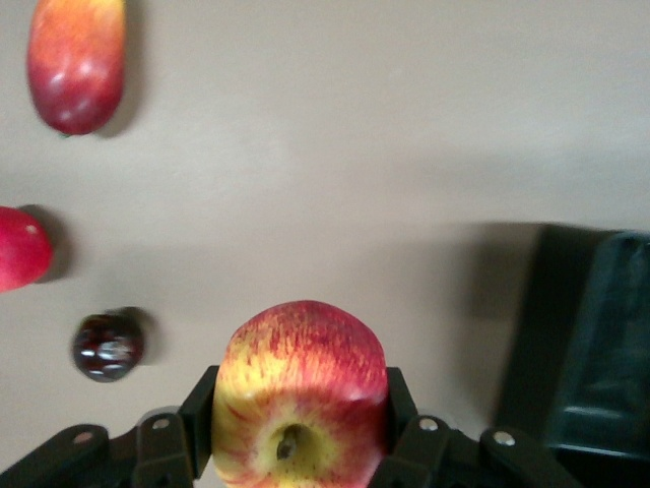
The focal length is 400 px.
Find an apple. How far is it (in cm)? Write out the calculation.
Position in the image: (301, 386)
Opposite edges: (214, 393), (387, 393)
Size in the image = 387 - 214 = 173 px
Real size ≈ 5.8 cm
Depth = focal length * real size / size in the image = 400 * 5.8 / 173 = 13.4 cm
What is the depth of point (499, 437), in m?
0.106
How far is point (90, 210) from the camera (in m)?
0.361
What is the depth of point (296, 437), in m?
0.132
